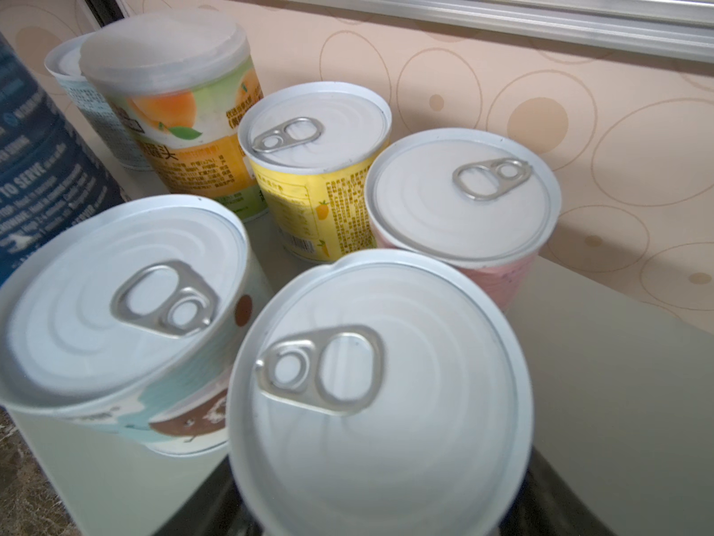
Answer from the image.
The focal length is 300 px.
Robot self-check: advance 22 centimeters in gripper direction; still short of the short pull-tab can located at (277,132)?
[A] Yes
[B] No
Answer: [B] No
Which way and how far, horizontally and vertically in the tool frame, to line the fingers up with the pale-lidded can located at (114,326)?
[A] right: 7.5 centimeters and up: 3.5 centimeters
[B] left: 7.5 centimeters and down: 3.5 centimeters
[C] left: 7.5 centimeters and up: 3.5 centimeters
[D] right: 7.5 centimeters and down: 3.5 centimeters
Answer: [C] left: 7.5 centimeters and up: 3.5 centimeters
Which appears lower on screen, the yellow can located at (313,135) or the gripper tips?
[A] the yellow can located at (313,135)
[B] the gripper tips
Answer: [B] the gripper tips
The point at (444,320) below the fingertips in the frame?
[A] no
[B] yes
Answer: [A] no
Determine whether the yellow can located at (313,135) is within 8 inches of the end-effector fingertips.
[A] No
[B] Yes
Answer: [B] Yes
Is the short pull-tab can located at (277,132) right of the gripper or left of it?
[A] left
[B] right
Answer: [A] left
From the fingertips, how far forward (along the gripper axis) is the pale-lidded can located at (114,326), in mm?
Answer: 8 millimeters
